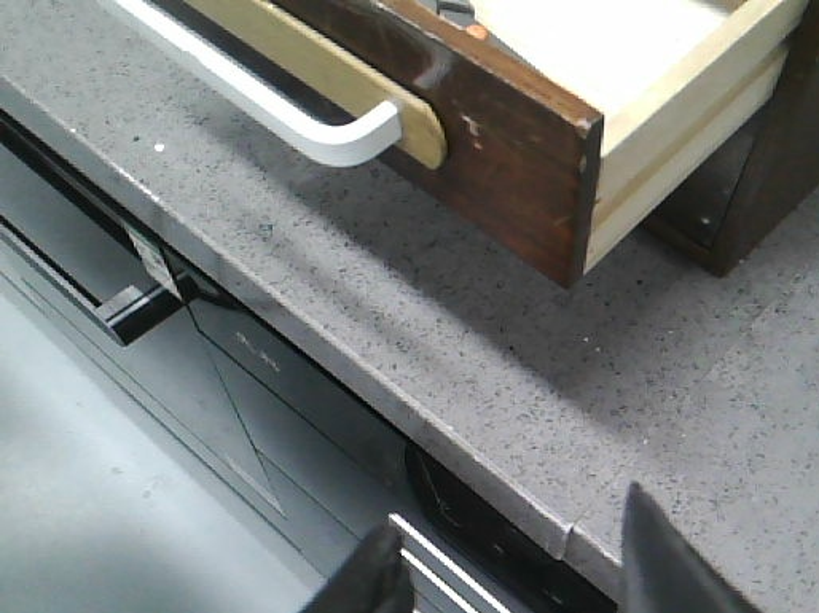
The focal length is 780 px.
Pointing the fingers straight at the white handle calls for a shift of 2.3in to the left and 1.8in up.
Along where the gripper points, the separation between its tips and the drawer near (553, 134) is 6.3in.
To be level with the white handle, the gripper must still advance 7.4in.
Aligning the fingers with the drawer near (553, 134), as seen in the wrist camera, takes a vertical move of 2.0in up.
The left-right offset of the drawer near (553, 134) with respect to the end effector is 0.4in to the right.
